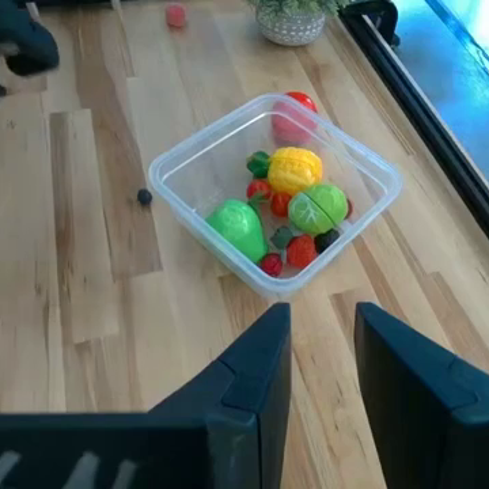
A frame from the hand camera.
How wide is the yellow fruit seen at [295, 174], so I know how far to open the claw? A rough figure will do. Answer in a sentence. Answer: It's about 0.05 m across.
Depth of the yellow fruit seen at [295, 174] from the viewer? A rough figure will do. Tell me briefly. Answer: About 0.41 m.
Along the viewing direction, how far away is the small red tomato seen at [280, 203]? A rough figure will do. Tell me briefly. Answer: 0.42 m.
